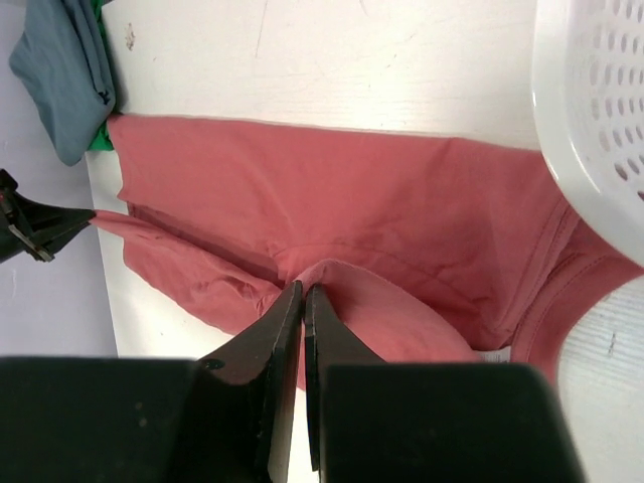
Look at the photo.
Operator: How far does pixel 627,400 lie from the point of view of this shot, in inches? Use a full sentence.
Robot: In this image, the depth of pixel 627,400 is roughly 8.0 in.
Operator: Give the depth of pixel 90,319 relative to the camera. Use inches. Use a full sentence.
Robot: From where the picture was taken, pixel 90,319 is about 33.4 in away.
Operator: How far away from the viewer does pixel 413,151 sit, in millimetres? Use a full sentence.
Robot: The camera is separated from pixel 413,151 by 253 mm.
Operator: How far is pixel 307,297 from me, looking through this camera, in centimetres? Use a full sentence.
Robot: Seen from the camera, pixel 307,297 lies at a depth of 13.2 cm.
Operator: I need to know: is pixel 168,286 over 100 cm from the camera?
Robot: nope
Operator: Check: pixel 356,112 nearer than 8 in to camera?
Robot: nope
